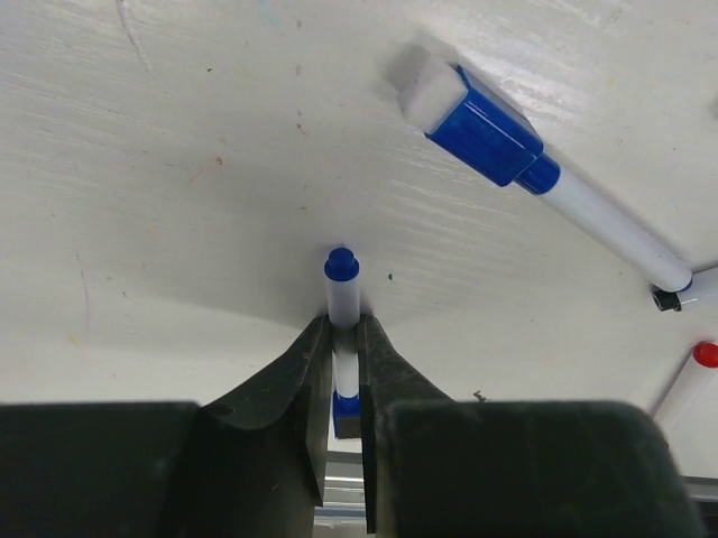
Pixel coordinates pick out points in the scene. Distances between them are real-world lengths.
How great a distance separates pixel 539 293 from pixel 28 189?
5.62 inches

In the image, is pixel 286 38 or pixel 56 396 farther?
pixel 56 396

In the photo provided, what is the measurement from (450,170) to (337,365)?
3.10 inches

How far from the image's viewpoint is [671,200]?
11.5 cm

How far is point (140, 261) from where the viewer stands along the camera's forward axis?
0.121m

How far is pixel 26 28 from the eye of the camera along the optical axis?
78 mm

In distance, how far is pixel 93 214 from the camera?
0.354ft

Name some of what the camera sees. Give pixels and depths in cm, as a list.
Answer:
- pen caps (482, 123): 8.5 cm

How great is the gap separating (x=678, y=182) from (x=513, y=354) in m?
0.082

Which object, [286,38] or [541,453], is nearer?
[541,453]

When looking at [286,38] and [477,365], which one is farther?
[477,365]

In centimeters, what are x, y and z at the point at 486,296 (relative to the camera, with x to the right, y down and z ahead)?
(4.0, 0.7, 14.1)

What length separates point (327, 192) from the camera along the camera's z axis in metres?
0.107

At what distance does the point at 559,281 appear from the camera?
0.451 ft

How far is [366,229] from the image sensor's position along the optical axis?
0.117 m

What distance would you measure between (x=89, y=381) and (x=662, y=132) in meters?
0.197

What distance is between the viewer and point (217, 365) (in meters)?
0.161

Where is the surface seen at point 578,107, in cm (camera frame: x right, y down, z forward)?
(4.7, -3.6, 9.4)
